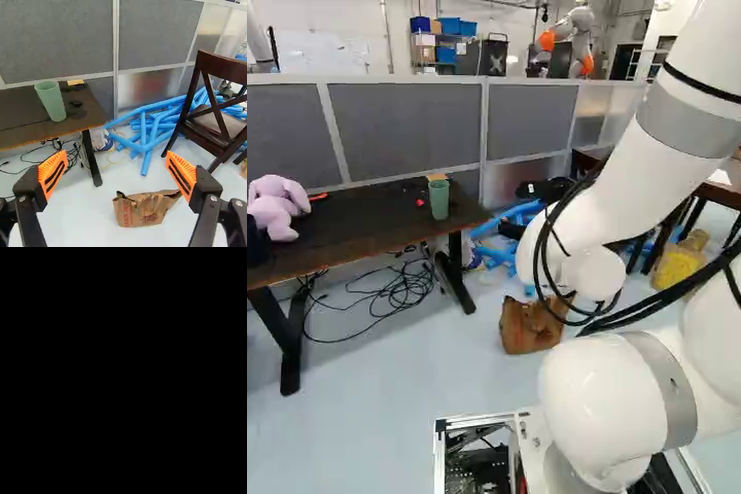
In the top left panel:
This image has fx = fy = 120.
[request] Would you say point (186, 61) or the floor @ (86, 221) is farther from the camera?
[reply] point (186, 61)
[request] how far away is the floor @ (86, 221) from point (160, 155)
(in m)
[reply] 0.835 m
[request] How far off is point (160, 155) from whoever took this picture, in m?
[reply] 1.233 m
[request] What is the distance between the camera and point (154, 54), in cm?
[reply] 118.5 cm
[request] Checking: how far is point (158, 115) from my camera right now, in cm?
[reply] 148.0 cm
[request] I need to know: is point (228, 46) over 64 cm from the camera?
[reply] yes
